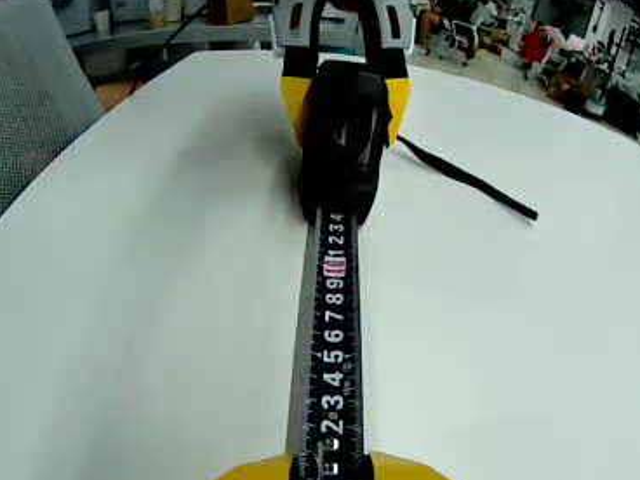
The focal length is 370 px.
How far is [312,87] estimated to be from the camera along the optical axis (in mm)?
222

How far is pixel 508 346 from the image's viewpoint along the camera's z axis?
0.167 meters

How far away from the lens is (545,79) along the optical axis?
13.322 feet

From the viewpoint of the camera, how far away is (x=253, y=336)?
0.529 ft

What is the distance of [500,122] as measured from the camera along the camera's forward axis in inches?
16.53

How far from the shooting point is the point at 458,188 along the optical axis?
275 millimetres

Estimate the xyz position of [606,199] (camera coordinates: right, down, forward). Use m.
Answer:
(0.313, -0.056, 0.317)

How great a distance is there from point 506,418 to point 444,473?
0.139 ft

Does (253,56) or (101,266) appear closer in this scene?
(101,266)

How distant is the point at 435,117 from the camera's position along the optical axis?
0.388 m

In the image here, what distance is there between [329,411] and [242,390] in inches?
1.51

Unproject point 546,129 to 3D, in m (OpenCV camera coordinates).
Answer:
(0.325, -0.172, 0.448)

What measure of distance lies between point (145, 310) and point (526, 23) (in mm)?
5983

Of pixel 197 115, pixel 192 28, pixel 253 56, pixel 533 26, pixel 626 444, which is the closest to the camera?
pixel 626 444

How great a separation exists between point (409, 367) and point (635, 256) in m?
0.269

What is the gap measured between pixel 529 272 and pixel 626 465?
13.8cm

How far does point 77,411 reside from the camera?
12.1 centimetres

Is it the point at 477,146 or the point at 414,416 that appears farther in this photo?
the point at 477,146

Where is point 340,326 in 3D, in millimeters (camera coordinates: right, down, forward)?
(9, 38, 158)

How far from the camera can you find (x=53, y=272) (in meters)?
0.178

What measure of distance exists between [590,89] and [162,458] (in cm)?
528.8

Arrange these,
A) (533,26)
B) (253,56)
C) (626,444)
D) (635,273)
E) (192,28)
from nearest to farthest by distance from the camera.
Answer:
1. (626,444)
2. (635,273)
3. (253,56)
4. (192,28)
5. (533,26)

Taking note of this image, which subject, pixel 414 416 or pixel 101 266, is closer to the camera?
pixel 414 416
